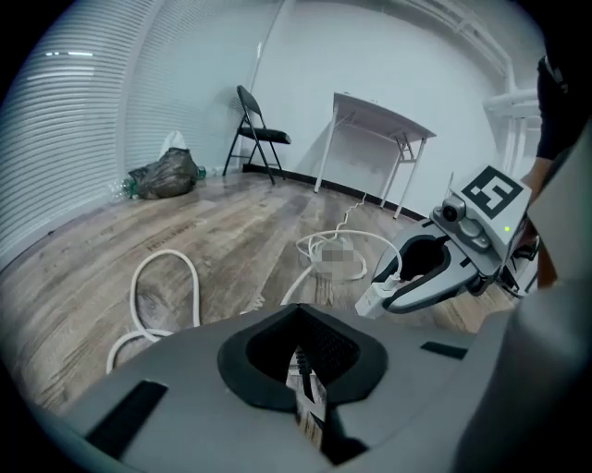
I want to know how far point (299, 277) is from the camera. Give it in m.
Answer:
0.254 m
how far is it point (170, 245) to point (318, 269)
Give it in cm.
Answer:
34.1 cm
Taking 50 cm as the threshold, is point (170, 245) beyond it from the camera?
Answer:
nope
